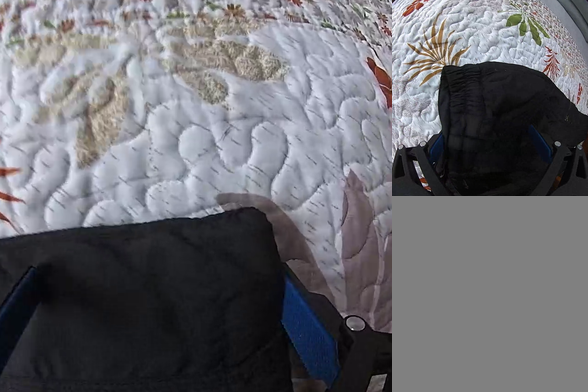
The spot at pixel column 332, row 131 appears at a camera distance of 151 mm.
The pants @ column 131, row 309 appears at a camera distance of 119 mm.
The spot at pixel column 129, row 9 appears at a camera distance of 152 mm.
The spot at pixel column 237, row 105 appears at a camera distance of 146 mm.
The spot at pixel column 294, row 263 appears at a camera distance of 138 mm.
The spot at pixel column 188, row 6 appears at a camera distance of 156 mm.
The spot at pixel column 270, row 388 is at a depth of 117 mm.
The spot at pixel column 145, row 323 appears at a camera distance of 118 mm.
